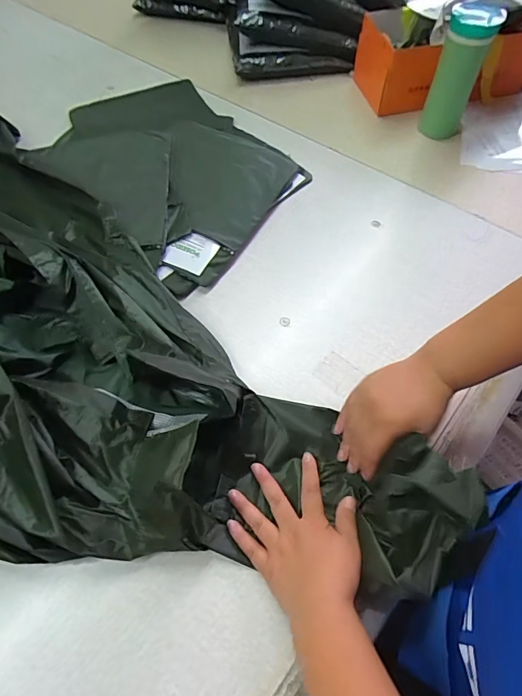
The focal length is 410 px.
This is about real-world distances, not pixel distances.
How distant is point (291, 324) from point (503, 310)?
0.265m

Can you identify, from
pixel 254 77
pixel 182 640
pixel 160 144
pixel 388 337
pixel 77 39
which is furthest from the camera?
pixel 77 39

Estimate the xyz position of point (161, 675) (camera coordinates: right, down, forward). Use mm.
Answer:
(-93, 307, 380)

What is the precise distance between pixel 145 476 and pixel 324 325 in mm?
305

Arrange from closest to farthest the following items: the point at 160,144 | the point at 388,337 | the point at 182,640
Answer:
the point at 182,640, the point at 388,337, the point at 160,144

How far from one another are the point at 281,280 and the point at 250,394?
0.216 metres

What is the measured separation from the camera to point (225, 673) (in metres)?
0.377

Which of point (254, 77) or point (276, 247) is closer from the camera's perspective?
point (276, 247)

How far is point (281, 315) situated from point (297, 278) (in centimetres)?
7.5

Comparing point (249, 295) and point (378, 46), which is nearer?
point (249, 295)

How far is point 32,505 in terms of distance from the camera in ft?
1.336

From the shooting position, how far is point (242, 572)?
415mm

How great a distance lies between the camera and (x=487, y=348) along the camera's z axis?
379 mm

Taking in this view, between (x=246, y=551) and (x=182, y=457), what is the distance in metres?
0.124

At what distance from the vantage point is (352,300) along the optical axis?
1.942ft

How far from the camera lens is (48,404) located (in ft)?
1.487

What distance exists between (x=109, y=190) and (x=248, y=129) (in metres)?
0.302

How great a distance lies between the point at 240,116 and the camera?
2.607 feet

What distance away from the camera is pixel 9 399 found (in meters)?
0.413

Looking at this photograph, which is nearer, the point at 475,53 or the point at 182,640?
the point at 182,640

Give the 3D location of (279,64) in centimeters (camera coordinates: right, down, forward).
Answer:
(4.0, -60.3, 86.4)

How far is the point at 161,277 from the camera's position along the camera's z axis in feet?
1.955

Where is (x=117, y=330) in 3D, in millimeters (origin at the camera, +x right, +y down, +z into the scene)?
(-183, -22, 517)
